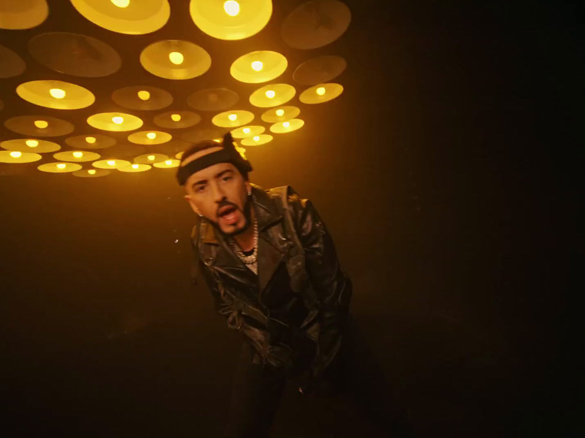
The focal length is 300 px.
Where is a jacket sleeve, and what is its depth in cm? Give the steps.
Location: (323, 282)
Endpoints: (307, 200), (335, 357)
Span in the image = √((335 − 307)² + (357 − 200)²) = 159 px
Actual span ≈ 41.7 cm
Depth = focal length × actual span / span in the image = 300 × 41.7 / 159 = 78.7 cm
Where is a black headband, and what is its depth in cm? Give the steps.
Location: (213, 160)
Endpoints: (176, 172), (247, 160)
Span in the image = √((247 − 176)² + (172 − 160)²) = 72 px
Actual span ≈ 18.2 cm
Depth = focal length × actual span / span in the image = 300 × 18.2 / 72 = 75.8 cm
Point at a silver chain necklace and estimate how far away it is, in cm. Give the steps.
Location: (252, 257)
Endpoints: (252, 219), (253, 273)
Span in the image = √((253 − 252)² + (273 − 219)²) = 54 px
Actual span ≈ 14.6 cm
Depth = focal length × actual span / span in the image = 300 × 14.6 / 54 = 81.1 cm
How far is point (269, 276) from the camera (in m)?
0.762
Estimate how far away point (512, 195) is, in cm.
107.6
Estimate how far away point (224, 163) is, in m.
0.776
